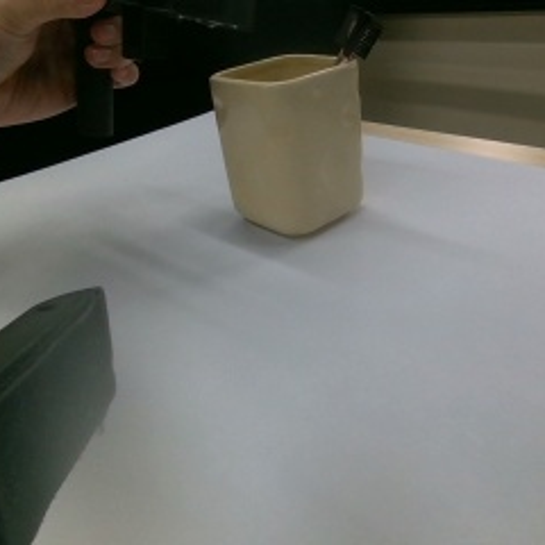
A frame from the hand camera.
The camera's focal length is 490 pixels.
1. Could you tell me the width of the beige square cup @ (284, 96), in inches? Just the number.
3.8
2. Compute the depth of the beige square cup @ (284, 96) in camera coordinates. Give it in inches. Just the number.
11.8
